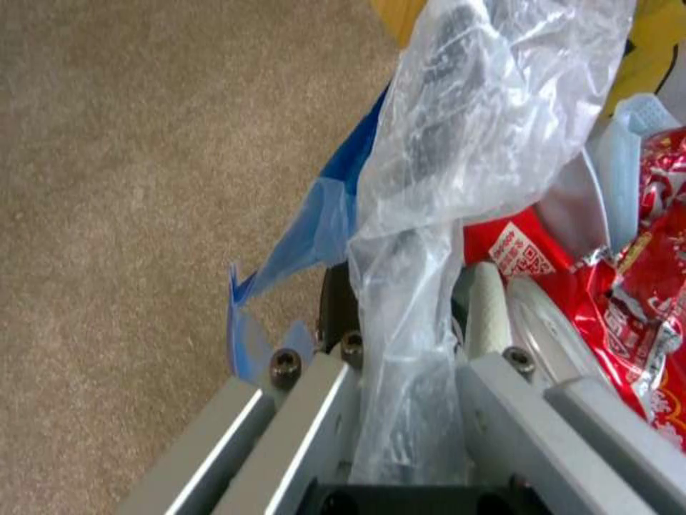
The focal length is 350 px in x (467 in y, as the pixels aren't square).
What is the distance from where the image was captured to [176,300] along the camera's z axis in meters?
0.394

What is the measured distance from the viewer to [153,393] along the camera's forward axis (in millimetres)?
365

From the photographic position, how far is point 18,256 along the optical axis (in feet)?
1.249

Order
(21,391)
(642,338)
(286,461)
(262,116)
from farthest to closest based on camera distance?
(262,116)
(21,391)
(642,338)
(286,461)

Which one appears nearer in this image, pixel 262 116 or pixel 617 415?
pixel 617 415

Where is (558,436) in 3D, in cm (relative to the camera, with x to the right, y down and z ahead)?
(4.2, 2.6, 6.8)

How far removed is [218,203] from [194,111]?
0.361 ft

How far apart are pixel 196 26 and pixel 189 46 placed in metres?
0.030

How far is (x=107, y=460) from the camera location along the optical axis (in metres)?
0.342

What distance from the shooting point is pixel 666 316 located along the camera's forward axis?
0.168 metres

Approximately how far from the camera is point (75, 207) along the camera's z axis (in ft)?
1.328

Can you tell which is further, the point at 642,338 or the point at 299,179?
the point at 299,179

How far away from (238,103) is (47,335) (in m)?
0.301

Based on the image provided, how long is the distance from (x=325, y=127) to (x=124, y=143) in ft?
0.849

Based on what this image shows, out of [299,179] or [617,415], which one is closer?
[617,415]

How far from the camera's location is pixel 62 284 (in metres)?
0.380

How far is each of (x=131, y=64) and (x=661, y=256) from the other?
0.570 metres

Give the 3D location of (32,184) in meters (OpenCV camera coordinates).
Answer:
(-0.364, -0.066, 0.404)

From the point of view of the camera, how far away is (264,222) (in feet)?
1.436

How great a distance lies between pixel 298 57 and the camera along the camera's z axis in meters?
0.517

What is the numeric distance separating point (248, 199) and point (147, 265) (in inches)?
5.11

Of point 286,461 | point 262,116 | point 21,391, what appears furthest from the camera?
point 262,116

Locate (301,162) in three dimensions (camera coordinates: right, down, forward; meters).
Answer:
(-0.055, -0.099, 0.470)
